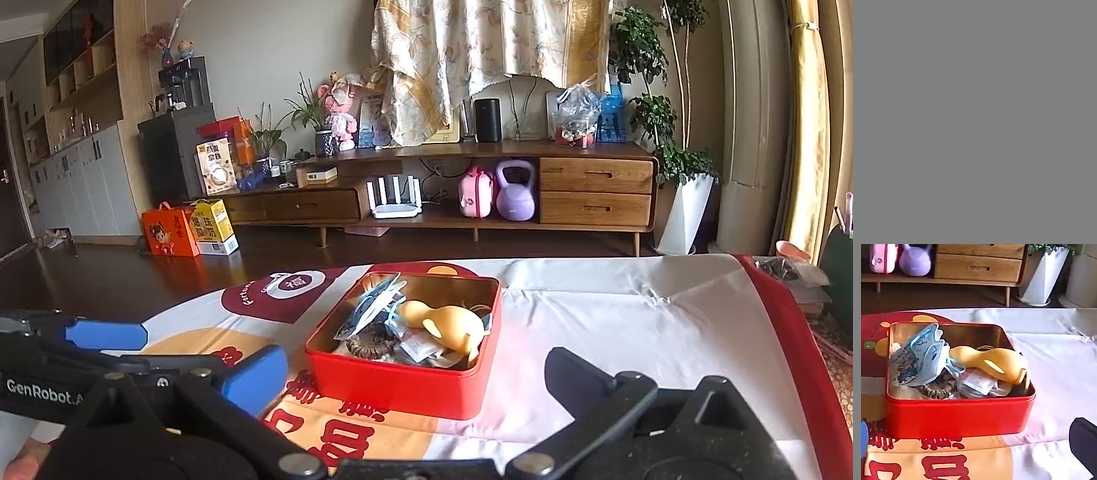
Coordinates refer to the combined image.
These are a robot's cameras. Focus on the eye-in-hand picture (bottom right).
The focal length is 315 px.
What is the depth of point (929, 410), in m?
0.335
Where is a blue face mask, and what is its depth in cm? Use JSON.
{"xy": [918, 358], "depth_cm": 38.3}
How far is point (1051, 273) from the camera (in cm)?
181.8
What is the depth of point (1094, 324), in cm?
67.1
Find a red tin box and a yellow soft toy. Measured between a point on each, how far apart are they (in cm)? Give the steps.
Red tin box: pixel (959, 418), depth ≈ 35.0 cm
Yellow soft toy: pixel (993, 362), depth ≈ 38.2 cm
Gap in the image plane ≈ 7.4 cm
Depth gap = 38.2 - 35.0 = 3.2 cm
Total distance = sqrt(gap in the image plane^2 + depth gap^2) = sqrt(7.4^2 + 3.2^2) = 8.1 cm
